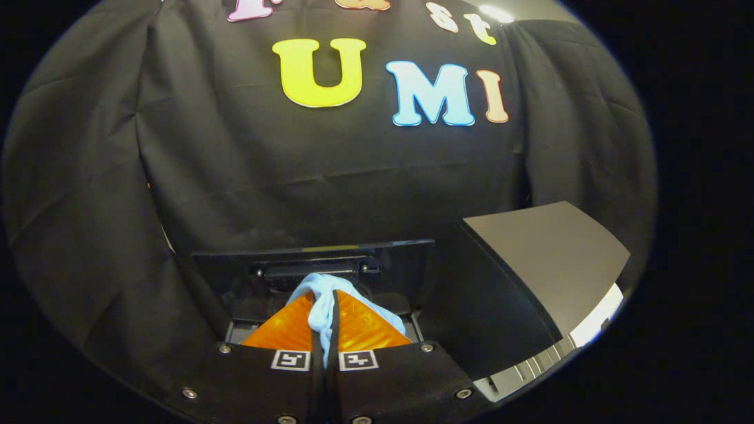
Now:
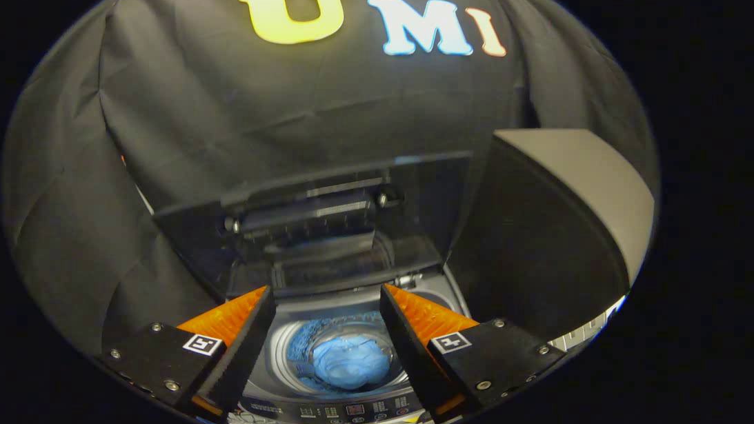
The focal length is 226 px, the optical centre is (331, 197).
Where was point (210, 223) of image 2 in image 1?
[235, 267]
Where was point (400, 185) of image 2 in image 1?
[379, 259]
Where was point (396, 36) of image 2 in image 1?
[406, 106]
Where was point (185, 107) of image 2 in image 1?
[213, 154]
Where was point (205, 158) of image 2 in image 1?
[222, 202]
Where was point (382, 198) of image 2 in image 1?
[364, 267]
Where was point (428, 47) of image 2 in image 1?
[433, 119]
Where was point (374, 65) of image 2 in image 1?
[382, 135]
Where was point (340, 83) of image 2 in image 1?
[350, 151]
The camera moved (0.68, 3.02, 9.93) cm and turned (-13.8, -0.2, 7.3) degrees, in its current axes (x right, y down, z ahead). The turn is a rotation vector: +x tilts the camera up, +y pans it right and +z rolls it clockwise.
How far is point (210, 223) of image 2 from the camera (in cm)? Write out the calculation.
Match in image 1: (235, 267)
Lens distortion: too large to triangulate
Depth by eye ≈ 23.7 cm
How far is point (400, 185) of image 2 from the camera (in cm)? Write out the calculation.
Match in image 1: (379, 259)
Lens distortion: too large to triangulate
Depth by eye ≈ 23.6 cm
